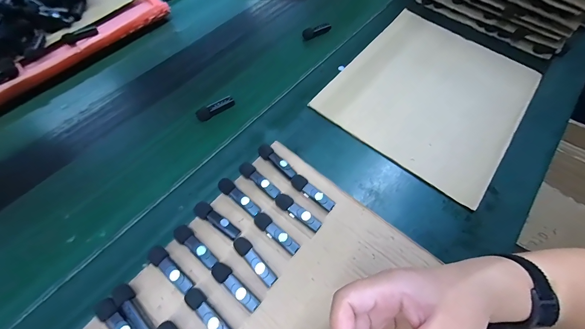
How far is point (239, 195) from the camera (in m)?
0.345
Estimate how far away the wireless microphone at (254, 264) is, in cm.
31.9
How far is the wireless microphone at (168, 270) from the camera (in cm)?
31.0
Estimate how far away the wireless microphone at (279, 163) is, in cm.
38.2
